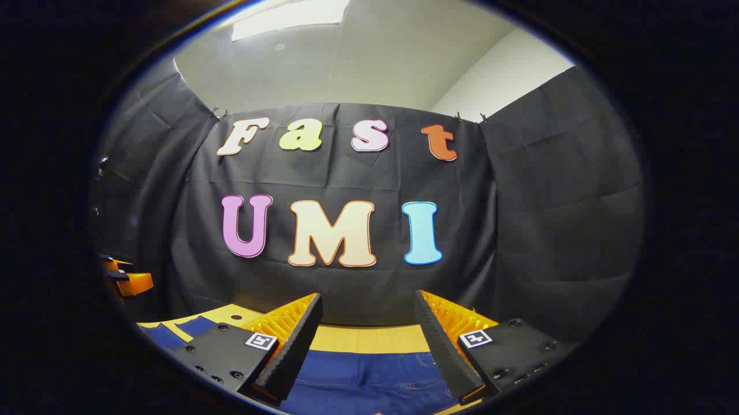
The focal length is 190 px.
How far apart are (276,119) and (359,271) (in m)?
1.086

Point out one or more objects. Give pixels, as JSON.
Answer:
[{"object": "legs", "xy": [159, 334]}]

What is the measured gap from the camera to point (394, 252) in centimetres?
72.5

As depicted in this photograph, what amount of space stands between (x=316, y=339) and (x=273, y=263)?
402mm

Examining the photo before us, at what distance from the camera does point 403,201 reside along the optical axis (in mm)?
798

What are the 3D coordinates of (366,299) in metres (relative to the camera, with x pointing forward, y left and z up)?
(0.673, 0.012, -0.406)

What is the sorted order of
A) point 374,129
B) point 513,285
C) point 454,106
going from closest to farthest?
point 513,285 → point 374,129 → point 454,106

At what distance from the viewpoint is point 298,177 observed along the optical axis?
0.786 m

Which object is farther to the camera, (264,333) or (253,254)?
(253,254)

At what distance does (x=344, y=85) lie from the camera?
66.41 inches

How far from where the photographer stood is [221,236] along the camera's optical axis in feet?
2.170

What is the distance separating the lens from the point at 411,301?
2.224 ft

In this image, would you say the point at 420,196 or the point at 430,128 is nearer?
the point at 420,196

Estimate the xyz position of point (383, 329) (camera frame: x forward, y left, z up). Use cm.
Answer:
(64.3, -5.7, -58.4)

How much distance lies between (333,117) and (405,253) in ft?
2.992

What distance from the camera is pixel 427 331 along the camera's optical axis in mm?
98

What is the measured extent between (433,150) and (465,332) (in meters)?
0.987

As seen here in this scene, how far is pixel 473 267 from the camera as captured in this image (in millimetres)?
747
